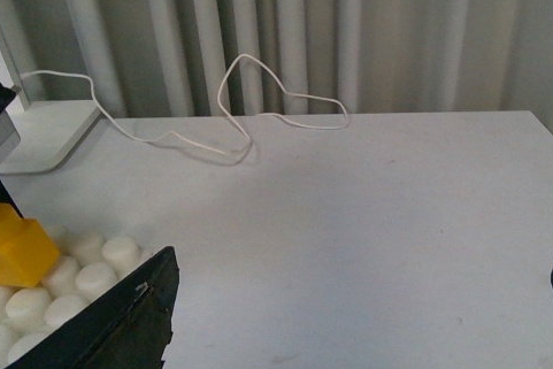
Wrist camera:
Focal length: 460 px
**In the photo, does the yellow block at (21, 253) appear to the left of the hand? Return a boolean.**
true

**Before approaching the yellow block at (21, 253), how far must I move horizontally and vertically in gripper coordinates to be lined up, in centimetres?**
20.6 cm left, 13.7 cm down

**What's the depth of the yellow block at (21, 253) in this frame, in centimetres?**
30.0 cm

